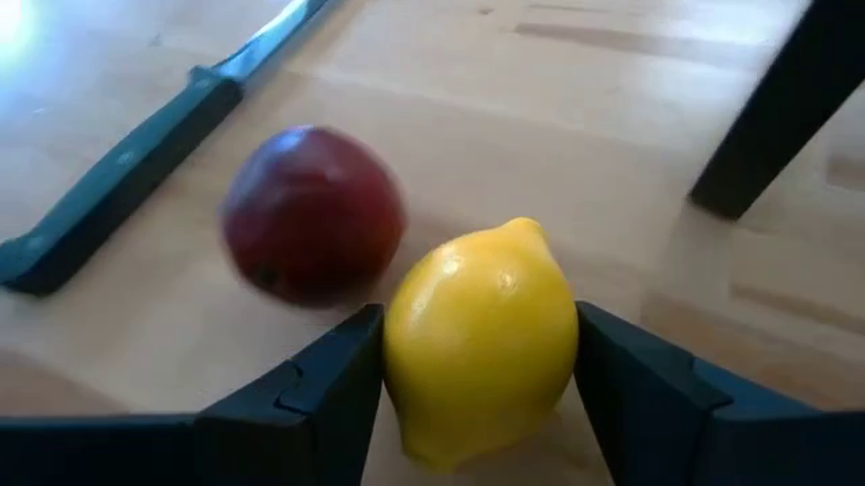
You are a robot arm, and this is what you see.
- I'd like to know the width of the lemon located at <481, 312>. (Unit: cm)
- 4.1 centimetres
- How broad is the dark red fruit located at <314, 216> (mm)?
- 43 millimetres
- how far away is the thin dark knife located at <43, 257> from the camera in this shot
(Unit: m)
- 0.141 metres
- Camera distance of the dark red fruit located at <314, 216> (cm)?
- 10.0 centimetres
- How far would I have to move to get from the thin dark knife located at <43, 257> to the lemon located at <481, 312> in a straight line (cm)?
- 15.0 centimetres
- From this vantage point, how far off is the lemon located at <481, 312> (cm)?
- 8.3 centimetres
